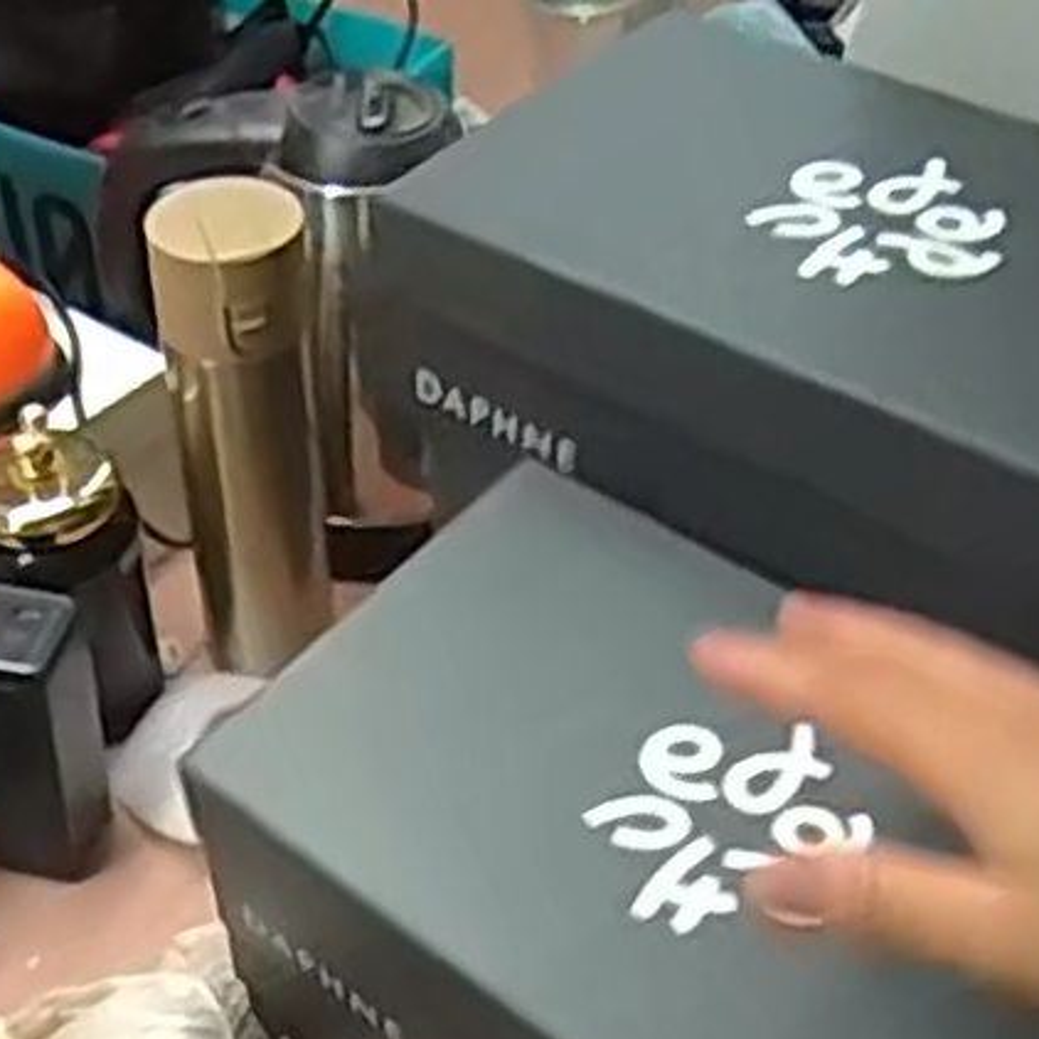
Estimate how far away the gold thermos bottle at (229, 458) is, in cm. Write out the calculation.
Endpoints: (220, 176), (259, 678)
Actual size ≈ 22.5 cm
Apparent size = √((259 − 220)² + (678 − 176)²) = 504 px
Focal length ≈ 1640 px
Distance = focal length × actual size ÷ apparent size = 1640 × 22.5 ÷ 504 = 73.2 cm
